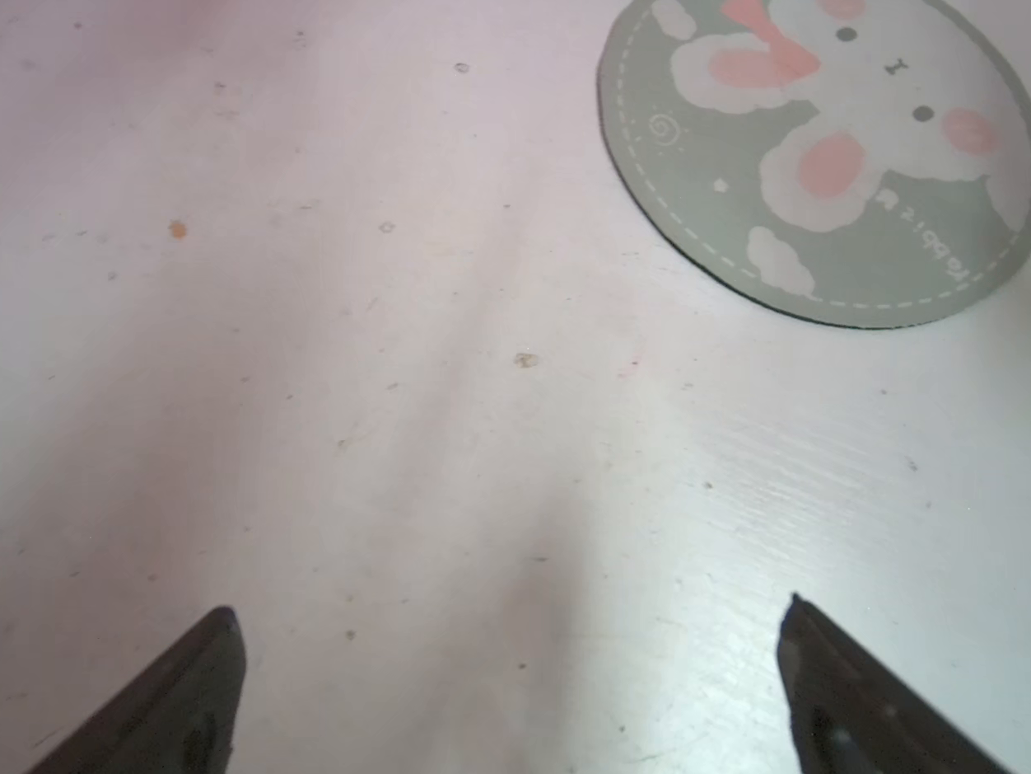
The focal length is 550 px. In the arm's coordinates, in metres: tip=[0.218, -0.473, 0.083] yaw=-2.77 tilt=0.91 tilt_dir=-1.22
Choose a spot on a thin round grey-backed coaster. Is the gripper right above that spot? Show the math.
Thin round grey-backed coaster: at (824, 126)
Spot straight below the gripper: (500, 626)
Offset right in the picture ≈ 0.129 m
Offset up in the picture ≈ 0.165 m
Picture right, in the arm's axes = (cos(yaw), sin(yaw)) = (cos(-2.77), sin(-2.77)) = (-0.932, -0.363)
Picture up, in the arm's axes = (-sin(yaw), cos(yaw)) = (0.363, -0.932)
Move = offset right * picture right + offset up * picture up = 0.129 * (-0.932, -0.363) + 0.165 * (0.363, -0.932) = (-0.060, -0.201) m
New position = tip + move = (0.218, -0.473) + (-0.060, -0.201) = (0.158, -0.674) m
Distance to move = sqrt((-0.060)^2 + (-0.201)^2) = 0.210 m
Lined up (within 0.02 m)? 0.210 >= 0.02, so no
